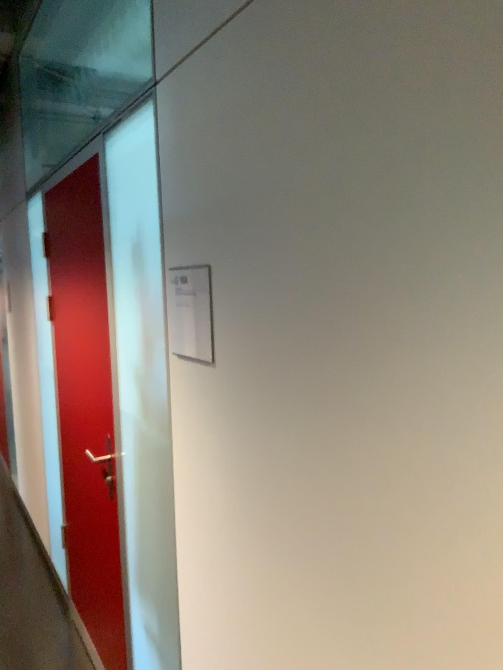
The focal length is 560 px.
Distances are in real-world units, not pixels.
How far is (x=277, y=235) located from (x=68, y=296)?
5.62 ft

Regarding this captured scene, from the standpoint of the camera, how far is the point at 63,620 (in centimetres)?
280

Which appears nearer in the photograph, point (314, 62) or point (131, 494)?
point (314, 62)

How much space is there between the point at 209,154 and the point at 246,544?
0.80 metres

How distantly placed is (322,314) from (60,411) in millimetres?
2194

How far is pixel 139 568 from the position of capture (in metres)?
1.83

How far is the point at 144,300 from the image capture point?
5.13 ft

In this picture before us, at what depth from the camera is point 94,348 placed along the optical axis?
2125mm

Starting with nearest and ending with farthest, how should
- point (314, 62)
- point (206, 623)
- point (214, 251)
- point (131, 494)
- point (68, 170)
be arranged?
point (314, 62), point (214, 251), point (206, 623), point (131, 494), point (68, 170)

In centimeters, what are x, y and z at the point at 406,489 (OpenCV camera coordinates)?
(20, 21, 73)

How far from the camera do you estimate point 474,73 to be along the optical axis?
60cm

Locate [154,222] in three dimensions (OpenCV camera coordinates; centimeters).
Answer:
(-25, -27, 145)

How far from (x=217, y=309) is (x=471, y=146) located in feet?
2.16

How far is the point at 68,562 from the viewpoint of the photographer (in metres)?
2.69

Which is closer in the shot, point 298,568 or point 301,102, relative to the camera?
point 301,102

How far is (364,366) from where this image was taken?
31.1 inches

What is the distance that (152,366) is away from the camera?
1.57 m

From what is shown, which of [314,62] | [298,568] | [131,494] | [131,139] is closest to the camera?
[314,62]

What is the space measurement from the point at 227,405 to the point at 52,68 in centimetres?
298

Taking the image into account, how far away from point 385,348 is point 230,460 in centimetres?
54

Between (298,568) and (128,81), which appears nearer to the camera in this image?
(298,568)

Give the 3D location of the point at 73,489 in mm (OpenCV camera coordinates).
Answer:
(-782, 716, 2494)

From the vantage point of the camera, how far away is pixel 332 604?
2.92 ft
